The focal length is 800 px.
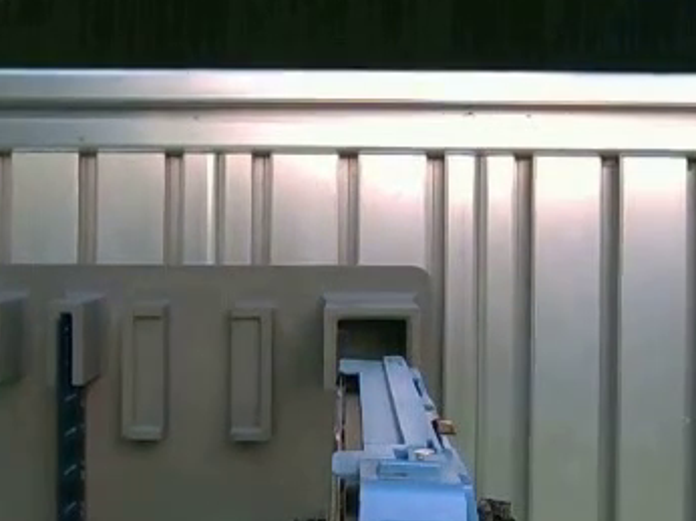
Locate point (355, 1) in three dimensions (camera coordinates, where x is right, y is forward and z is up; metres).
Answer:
(0.010, 1.157, 0.382)

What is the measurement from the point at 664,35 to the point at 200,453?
1067 mm

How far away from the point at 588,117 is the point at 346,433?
22.2 cm

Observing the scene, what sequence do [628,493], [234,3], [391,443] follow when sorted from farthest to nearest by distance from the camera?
[234,3], [628,493], [391,443]

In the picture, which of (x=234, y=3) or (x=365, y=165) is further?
(x=234, y=3)

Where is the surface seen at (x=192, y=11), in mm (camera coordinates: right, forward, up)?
(-229, 1155, 367)

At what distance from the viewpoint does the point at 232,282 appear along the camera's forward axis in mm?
355

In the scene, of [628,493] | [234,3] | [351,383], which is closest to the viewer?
[351,383]

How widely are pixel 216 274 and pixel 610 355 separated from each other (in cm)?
18.2

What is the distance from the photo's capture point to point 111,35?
45.54 inches

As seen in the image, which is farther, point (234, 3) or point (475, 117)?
point (234, 3)

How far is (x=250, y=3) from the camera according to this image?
45.47 inches

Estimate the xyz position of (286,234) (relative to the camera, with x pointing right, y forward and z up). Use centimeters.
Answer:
(-2.8, 36.2, 1.2)

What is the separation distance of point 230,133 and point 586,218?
16.6 cm

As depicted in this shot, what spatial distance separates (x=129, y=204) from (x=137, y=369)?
74 mm

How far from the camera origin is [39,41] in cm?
115.8

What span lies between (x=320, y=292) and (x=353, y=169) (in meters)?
0.058

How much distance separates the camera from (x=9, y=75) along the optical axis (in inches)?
14.04

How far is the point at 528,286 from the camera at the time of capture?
0.365 m

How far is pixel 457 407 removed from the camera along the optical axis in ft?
1.198

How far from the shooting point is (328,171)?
14.23 inches

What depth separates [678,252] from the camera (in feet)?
1.195
